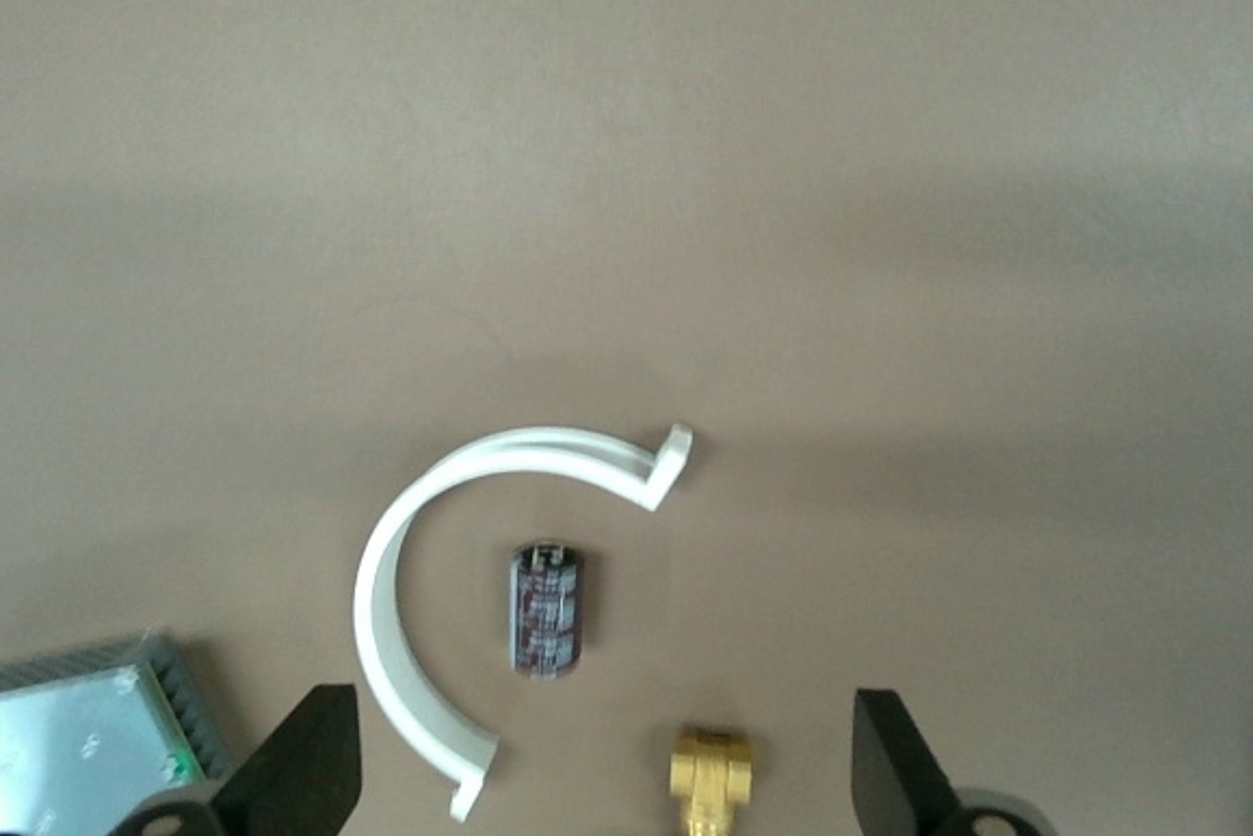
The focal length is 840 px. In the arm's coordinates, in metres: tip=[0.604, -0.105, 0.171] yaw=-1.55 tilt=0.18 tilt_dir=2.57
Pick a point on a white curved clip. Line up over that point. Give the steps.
White curved clip: pixel (611, 462)
Going straight down, the gripper lands at: (672, 486)
Offset right in the image ~ -0.024 m
Offset up in the image ~ 0.007 m
Image right, in the arm's axes = (cos(yaw), sin(yaw)) = (cos(-1.55), sin(-1.55)) = (0.021, -1.000)
Image up, in the arm's axes = (-sin(yaw), cos(yaw)) = (1.000, 0.021)
Move = offset right * image right + offset up * image up = -0.024 * (0.021, -1.000) + 0.007 * (1.000, 0.021) = (0.006, 0.024) m
New position = tip + move = (0.604, -0.105) + (0.006, 0.024) = (0.610, -0.081) m
Length of the move = sqrt(0.006**2 + 0.024**2) = 0.025 m
Lined up before the move (within 0.02 m)? 0.025 >= 0.02, so no
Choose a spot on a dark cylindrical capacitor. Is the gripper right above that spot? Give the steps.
Dark cylindrical capacitor: pixel (548, 622)
Going straight down, the gripper lands at: (672, 486)
Offset right in the image ~ -0.049 m
Offset up in the image ~ -0.057 m
Image right, in the arm's axes = (cos(yaw), sin(yaw)) = (cos(-1.55), sin(-1.55)) = (0.021, -1.000)
Image up, in the arm's axes = (-sin(yaw), cos(yaw)) = (1.000, 0.021)
Move = offset right * image right + offset up * image up = -0.049 * (0.021, -1.000) + (-0.057) * (1.000, 0.021) = (-0.058, 0.048) m
New position = tip + move = (0.604, -0.105) + (-0.058, 0.048) = (0.546, -0.057) m
Length of the move = sqrt((-0.058)**2 + 0.048**2) = 0.075 m
Lined up (within 0.02 m)? 0.075 >= 0.02, so no
